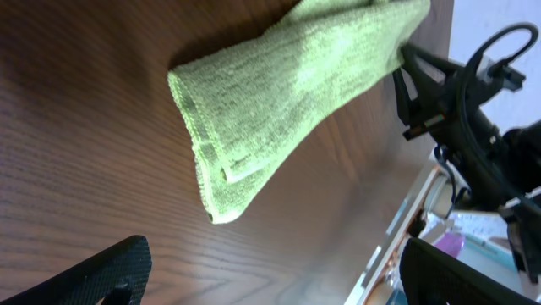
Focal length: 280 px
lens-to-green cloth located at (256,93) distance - 6 inches
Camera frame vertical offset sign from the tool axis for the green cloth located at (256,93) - Up
